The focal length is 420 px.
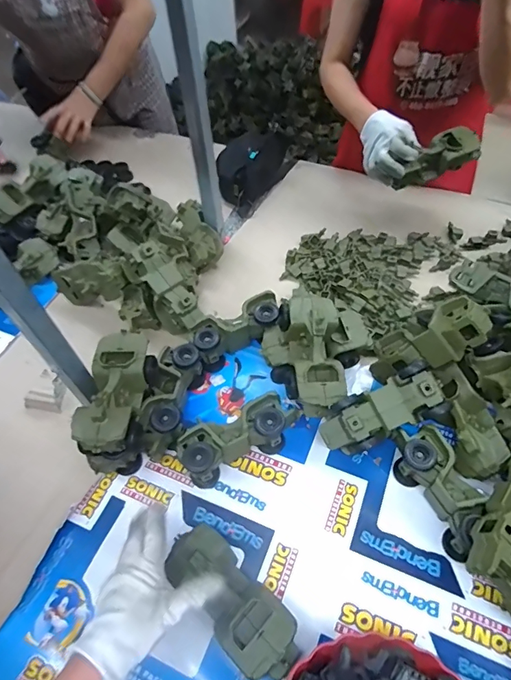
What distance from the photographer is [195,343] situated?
70.1cm

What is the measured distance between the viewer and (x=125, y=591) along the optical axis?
43.0 centimetres

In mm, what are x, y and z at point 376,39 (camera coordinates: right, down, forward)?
(244, -604, 861)

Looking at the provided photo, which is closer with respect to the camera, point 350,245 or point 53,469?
point 53,469

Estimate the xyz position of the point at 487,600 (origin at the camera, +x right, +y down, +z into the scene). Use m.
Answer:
(0.297, 0.332, 0.531)

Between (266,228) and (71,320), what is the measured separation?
1.604 feet

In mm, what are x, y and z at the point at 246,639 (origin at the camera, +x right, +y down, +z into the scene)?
(-9, 338, 472)

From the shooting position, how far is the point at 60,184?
96.9 cm

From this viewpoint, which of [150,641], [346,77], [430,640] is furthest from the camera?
[346,77]

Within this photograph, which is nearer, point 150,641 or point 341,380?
point 150,641

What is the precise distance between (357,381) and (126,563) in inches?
17.94

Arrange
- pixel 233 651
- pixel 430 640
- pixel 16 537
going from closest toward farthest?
1. pixel 233 651
2. pixel 430 640
3. pixel 16 537

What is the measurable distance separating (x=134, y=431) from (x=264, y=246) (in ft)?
1.723

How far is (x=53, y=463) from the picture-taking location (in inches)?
26.85

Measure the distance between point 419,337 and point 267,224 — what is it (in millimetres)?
490

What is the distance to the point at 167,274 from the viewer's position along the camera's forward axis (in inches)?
30.96

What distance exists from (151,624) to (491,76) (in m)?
0.995

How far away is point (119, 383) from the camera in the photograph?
60.9cm

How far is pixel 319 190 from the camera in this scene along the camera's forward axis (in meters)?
1.044

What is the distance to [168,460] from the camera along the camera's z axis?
2.204ft

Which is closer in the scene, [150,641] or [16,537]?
[150,641]

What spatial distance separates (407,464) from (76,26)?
121.6 centimetres

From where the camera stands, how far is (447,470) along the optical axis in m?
0.562
